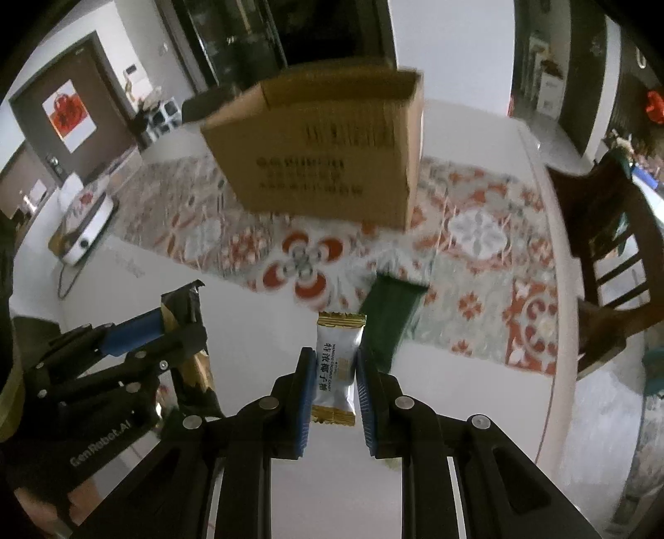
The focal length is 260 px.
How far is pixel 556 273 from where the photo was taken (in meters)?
0.21

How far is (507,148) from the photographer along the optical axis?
1.109ft

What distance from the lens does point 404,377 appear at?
201mm

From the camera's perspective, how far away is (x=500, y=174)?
30.4 centimetres

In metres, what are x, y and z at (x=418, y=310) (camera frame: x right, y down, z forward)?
(0.076, 0.023, 0.229)

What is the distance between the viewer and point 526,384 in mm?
170

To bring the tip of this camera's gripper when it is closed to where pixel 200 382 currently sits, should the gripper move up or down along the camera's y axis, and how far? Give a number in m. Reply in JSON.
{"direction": "down", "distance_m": 0.021}

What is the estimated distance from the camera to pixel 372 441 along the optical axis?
7.0 centimetres

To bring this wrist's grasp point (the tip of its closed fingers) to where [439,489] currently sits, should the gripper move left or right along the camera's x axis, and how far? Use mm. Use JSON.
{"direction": "right", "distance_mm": 23}

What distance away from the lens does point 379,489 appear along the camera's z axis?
0.15m

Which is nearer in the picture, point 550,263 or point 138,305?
point 550,263

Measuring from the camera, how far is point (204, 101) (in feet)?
2.36

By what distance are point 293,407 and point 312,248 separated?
22.6cm

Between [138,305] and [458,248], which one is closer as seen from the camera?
[458,248]

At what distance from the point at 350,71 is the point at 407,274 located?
26.4 centimetres

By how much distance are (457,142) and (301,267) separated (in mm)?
350

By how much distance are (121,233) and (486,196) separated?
0.73m

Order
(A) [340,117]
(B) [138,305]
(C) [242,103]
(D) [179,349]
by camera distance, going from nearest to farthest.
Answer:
(D) [179,349]
(A) [340,117]
(C) [242,103]
(B) [138,305]

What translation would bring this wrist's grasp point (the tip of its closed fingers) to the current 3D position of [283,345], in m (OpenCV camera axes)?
(-0.051, 0.021, 0.106)

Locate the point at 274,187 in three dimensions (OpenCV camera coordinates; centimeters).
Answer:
(-7.3, -11.5, 27.9)

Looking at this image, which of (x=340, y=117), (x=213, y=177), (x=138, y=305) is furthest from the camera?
(x=213, y=177)

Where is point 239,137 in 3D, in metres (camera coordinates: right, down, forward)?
(-0.100, -0.154, 0.220)

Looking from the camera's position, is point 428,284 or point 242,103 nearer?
point 428,284

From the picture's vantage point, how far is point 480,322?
21.0 cm

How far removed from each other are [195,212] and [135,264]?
0.496 ft

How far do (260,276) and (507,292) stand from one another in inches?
10.54

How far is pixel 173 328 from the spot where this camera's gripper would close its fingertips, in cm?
10.1
